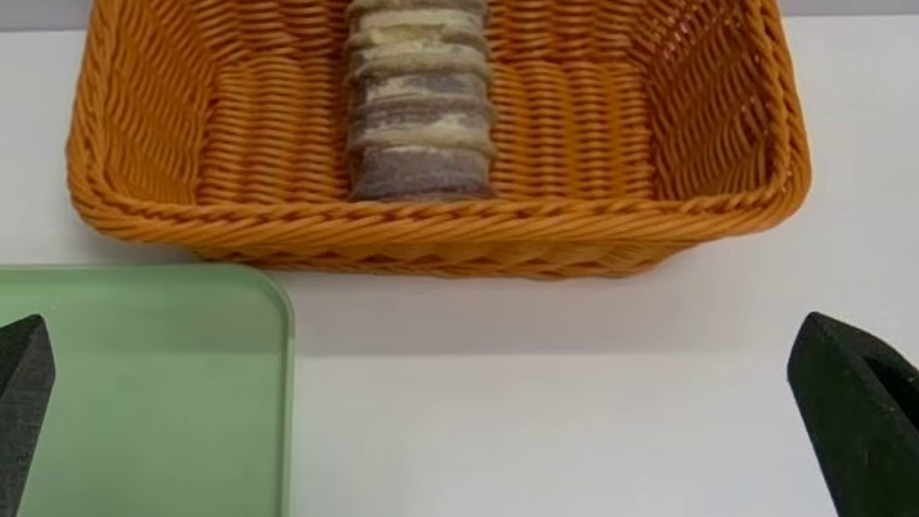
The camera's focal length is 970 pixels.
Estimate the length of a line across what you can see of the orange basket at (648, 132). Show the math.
Actual span ≈ 29.6 cm
Opposite edges: (80, 84), (793, 77)
Apparent span = √((793 - 80)² + (84 - 77)²) = 713 px
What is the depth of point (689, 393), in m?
0.43
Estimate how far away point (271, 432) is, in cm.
43.0
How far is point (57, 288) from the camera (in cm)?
46.9
